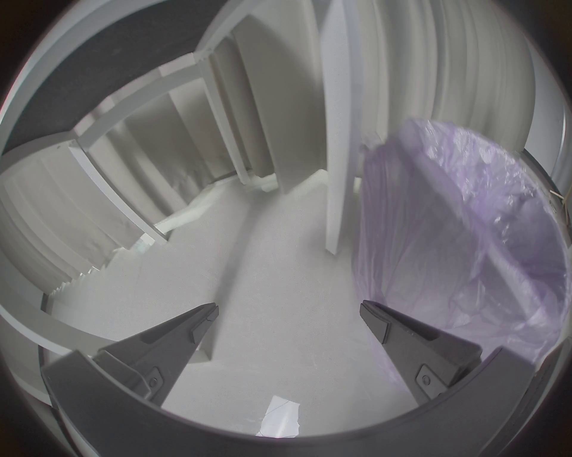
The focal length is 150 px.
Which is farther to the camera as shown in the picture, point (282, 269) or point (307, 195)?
point (307, 195)

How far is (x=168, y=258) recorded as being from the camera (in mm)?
379

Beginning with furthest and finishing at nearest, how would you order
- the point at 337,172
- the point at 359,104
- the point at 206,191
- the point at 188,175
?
1. the point at 206,191
2. the point at 188,175
3. the point at 337,172
4. the point at 359,104

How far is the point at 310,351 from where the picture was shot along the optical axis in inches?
7.98

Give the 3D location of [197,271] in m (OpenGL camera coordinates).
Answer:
(-0.211, -0.103, -0.335)

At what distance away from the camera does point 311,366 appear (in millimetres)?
187

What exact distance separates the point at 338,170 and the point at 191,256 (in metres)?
0.397

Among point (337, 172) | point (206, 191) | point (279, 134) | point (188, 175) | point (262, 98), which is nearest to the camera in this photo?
point (337, 172)

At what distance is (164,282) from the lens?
33.0 cm

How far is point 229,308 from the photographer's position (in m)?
0.270

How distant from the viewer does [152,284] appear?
0.330 metres

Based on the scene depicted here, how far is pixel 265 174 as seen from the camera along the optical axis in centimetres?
45.5

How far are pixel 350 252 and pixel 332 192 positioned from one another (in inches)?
6.33

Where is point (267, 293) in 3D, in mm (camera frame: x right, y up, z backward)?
(-32, -122, -278)

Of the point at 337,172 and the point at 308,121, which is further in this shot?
the point at 308,121

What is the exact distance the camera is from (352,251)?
0.296m

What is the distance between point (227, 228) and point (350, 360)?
1.302ft

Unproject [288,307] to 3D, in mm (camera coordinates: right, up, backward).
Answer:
(7, -139, -255)

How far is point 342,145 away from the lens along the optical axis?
0.429 feet

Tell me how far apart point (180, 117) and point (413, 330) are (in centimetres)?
57.1

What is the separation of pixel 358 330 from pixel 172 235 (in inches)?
21.94

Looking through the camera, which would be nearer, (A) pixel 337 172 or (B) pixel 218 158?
(A) pixel 337 172

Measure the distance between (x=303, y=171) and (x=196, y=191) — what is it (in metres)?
0.350
